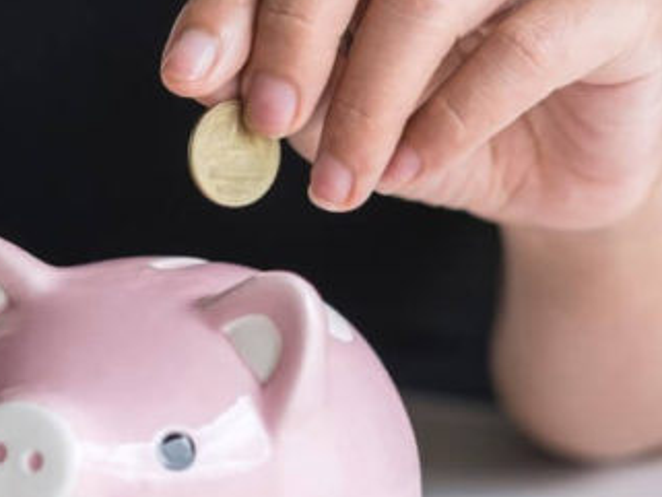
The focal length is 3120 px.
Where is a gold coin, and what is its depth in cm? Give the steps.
Position in the image: (232, 157)
Endpoints: (205, 112), (254, 201)
Size in the image = √((254 - 205)² + (201 - 112)²) = 102 px
True size ≈ 2.2 cm
Distance from the camera = focal length × true size / size in the image = 3120 × 2.2 / 102 = 67.3 cm
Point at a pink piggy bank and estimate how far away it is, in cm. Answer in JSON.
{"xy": [161, 471], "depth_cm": 65.5}
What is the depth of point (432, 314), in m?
1.129
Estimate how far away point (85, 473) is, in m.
0.651
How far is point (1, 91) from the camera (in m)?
1.223
